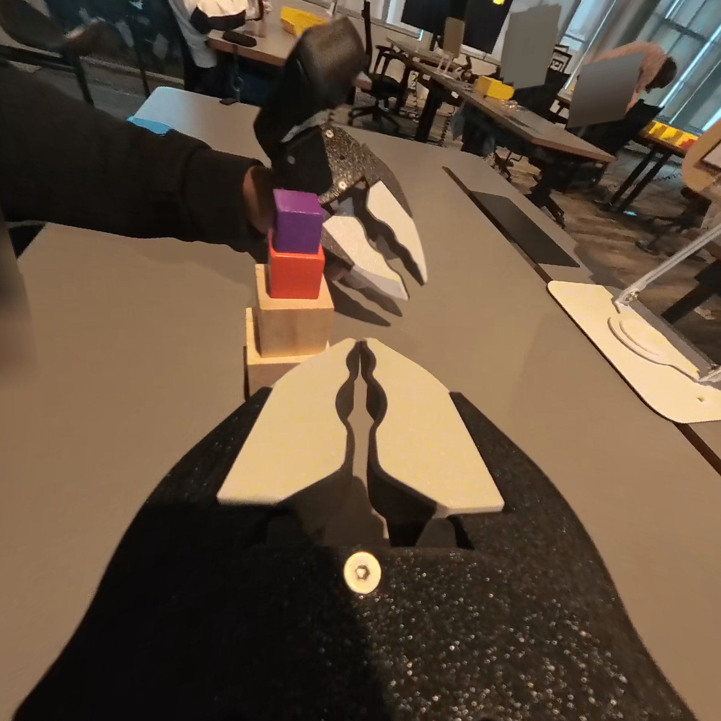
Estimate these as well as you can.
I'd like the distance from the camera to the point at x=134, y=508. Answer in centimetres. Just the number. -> 16.1
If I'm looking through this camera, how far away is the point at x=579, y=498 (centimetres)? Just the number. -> 22.6
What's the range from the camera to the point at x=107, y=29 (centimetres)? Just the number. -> 38.9
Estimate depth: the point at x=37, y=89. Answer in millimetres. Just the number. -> 257
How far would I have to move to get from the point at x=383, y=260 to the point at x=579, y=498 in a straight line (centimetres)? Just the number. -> 23.7
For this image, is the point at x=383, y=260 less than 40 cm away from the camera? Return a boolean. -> true
